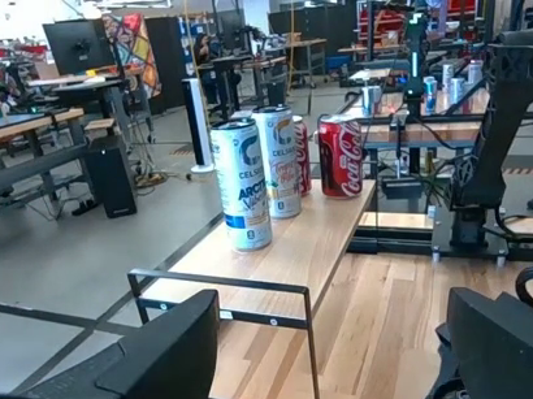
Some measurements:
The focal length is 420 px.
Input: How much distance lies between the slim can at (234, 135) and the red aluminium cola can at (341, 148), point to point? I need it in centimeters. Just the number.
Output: 20.4
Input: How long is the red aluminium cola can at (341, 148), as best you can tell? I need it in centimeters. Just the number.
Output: 12.3
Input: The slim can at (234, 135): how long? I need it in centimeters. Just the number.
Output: 15.7
